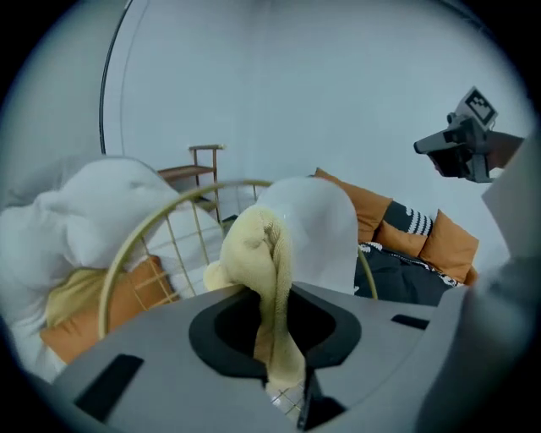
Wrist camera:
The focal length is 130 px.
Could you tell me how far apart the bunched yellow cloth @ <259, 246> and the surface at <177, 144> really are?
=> About 97.9 centimetres
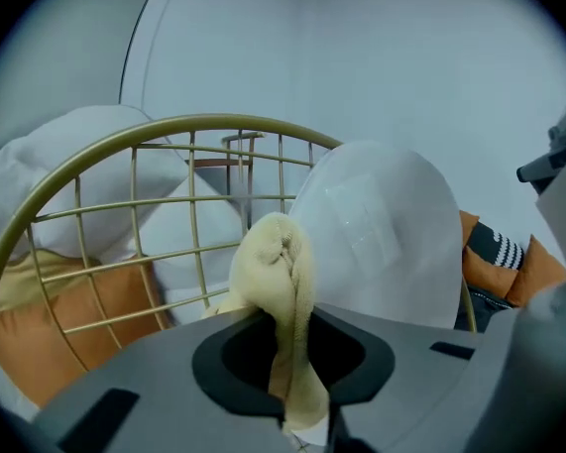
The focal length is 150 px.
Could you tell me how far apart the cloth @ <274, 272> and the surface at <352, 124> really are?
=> About 104.1 centimetres
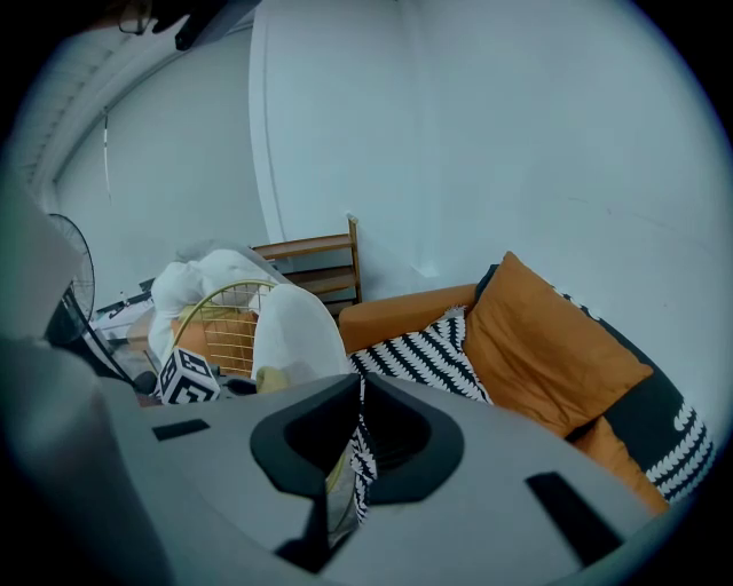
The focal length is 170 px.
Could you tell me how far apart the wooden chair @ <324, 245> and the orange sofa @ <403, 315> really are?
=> About 53.9 centimetres
